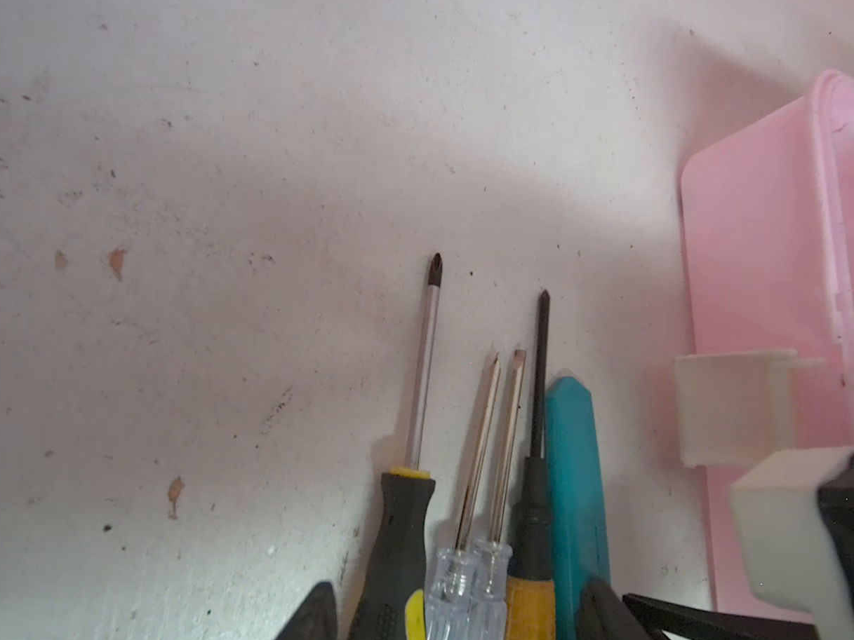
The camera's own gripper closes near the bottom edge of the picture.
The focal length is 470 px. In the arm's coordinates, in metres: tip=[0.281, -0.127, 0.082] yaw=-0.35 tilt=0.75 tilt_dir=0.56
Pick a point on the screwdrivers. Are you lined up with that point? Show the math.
Screwdrivers: pixel (528, 623)
Spot straight below the gripper: (339, 529)
Error right in the image: about 0.067 m
Error up in the image: about -0.036 m
Image right, in the arm's axes = (cos(yaw), sin(yaw)) = (cos(-0.35), sin(-0.35)) = (0.939, -0.343)
Image up, in the arm's axes = (-sin(yaw), cos(yaw)) = (0.343, 0.939)
Move = error right * image right + error up * image up = 0.067 * (0.939, -0.343) + (-0.036) * (0.343, 0.939) = (0.051, -0.057) m
Goal = tip + move = (0.281, -0.127) + (0.051, -0.057) = (0.332, -0.184) m
Distance to move = sqrt(0.051^2 + (-0.057)^2) = 0.076 m
Lined up (within 0.02 m)? 0.076 >= 0.02, so no
